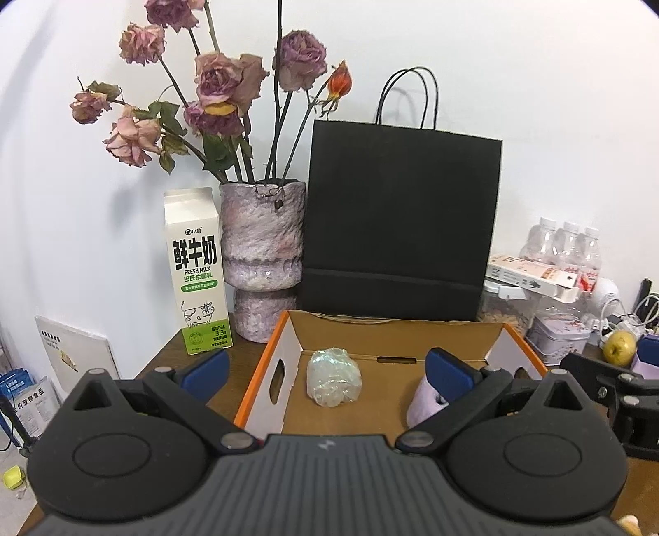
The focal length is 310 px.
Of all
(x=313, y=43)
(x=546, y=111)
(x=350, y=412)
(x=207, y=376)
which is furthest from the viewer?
(x=546, y=111)

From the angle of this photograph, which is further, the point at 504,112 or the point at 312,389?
the point at 504,112

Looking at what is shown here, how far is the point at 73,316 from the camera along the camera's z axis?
2.155 ft

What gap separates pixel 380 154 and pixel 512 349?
0.32 m

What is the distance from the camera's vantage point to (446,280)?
0.40m

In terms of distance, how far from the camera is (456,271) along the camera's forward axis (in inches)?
15.40

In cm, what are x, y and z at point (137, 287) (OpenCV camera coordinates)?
(-42.5, 2.6, 59.2)

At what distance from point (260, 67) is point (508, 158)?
41.9 centimetres

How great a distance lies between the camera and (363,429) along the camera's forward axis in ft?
1.02

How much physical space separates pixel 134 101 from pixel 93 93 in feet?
0.68

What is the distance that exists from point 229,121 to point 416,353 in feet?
1.27

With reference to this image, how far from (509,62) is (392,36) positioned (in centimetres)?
21.3

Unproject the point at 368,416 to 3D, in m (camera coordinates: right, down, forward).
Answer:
(0.047, 0.163, 0.328)

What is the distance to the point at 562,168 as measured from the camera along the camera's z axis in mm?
422

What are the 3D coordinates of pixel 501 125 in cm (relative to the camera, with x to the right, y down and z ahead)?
(29.4, -25.5, 41.7)

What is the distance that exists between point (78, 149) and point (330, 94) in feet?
2.14

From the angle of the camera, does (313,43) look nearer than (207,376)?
No

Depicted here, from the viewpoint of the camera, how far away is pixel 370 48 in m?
0.40

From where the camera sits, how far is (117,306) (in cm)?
61.8

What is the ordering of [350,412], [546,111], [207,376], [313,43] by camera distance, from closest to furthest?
1. [207,376]
2. [313,43]
3. [350,412]
4. [546,111]

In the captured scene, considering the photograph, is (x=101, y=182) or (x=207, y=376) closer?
(x=207, y=376)

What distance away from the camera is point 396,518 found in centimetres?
3.8

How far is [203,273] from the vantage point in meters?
0.39
